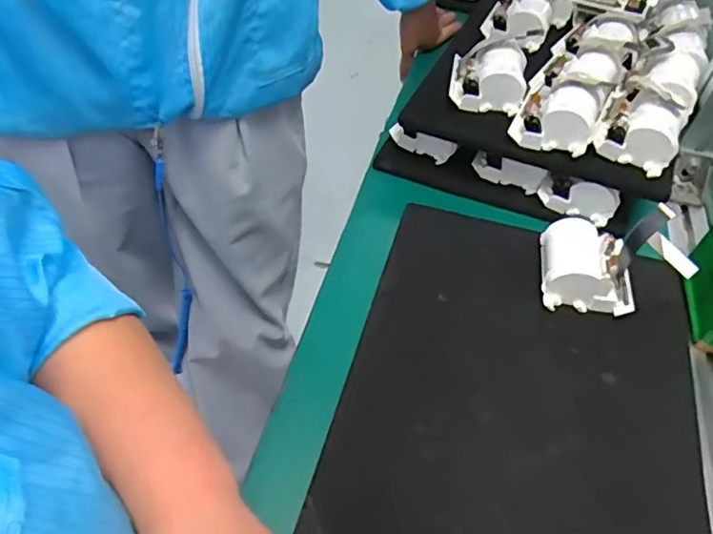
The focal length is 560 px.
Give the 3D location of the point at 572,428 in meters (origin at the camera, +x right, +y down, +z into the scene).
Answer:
(0.154, 0.115, 0.403)

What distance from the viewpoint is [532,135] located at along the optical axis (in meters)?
0.511

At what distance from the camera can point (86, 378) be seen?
30.4cm

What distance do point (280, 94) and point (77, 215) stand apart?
11.10 inches

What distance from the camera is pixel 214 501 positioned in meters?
0.268

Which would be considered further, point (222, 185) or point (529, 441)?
point (222, 185)

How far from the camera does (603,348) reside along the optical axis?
0.441m

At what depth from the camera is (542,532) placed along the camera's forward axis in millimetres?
356

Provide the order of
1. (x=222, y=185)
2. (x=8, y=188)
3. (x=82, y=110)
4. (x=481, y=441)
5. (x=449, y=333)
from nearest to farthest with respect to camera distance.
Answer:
(x=8, y=188), (x=481, y=441), (x=449, y=333), (x=82, y=110), (x=222, y=185)

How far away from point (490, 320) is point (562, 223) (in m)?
0.111

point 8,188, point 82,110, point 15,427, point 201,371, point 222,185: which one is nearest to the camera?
point 15,427

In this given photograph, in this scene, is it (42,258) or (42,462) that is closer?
(42,462)

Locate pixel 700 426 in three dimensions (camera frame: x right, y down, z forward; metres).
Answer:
(0.244, 0.113, 0.400)

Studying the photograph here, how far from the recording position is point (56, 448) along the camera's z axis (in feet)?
0.773

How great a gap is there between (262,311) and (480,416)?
43.5 centimetres

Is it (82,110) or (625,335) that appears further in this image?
(82,110)

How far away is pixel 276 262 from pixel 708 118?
0.520m

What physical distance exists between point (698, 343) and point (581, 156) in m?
0.183

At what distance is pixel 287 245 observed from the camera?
2.539 feet

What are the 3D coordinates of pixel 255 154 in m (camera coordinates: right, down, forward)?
(-0.110, -0.123, 0.620)

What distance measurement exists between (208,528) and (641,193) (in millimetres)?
451

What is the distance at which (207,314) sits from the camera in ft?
2.599

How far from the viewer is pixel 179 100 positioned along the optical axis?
0.525 m
